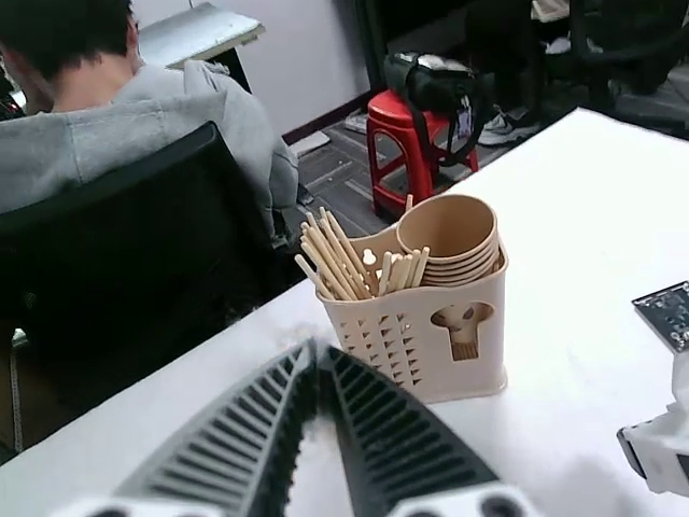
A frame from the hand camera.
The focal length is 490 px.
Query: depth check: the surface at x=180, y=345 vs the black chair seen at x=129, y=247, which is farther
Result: Looks like the surface at x=180, y=345.
